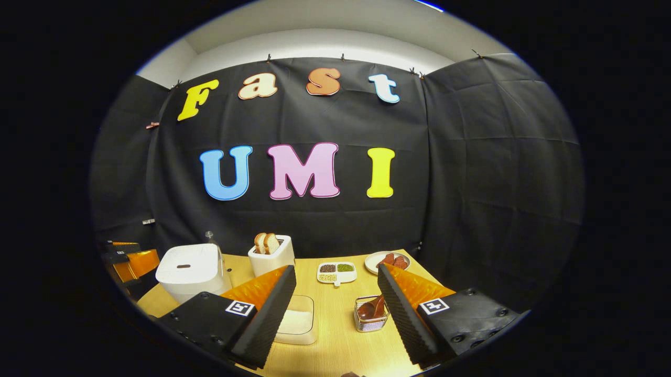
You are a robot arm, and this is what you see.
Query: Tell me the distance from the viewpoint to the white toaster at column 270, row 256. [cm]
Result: 49.6 centimeters
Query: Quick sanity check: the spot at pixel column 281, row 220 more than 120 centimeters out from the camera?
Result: No
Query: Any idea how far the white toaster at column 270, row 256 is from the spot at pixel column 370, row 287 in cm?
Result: 37.1 centimeters
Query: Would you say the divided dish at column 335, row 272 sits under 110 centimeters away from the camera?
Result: Yes
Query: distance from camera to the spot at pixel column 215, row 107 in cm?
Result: 64.5 centimeters
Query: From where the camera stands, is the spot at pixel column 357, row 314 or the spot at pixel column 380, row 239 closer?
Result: The spot at pixel column 357, row 314
